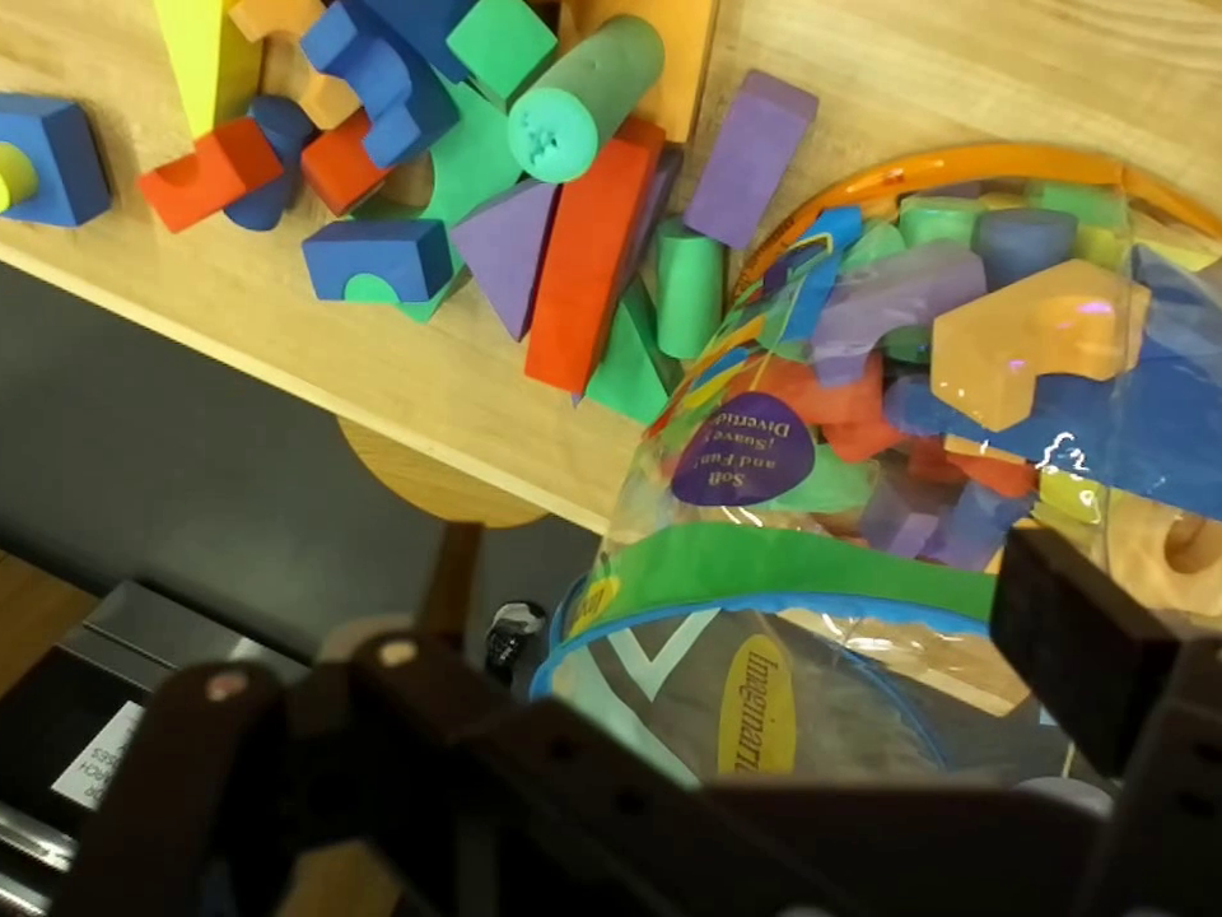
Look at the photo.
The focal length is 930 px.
**Question:** To shift the view from the long blue block @ column 37, row 122 toward the purple block @ column 772, row 110, should the camera pan right or left?
**Answer:** right

**Question:** Which side of the green block @ column 500, row 40, right or left in the image, would need padding to protect it from a sideways knock against the long blue block @ column 37, row 122?
**Answer:** left

**Question:** Keeping the purple block @ column 772, row 110 visible while masking the green block @ column 500, row 40, from which side of the image should a card slide in: right or left?
**Answer:** left

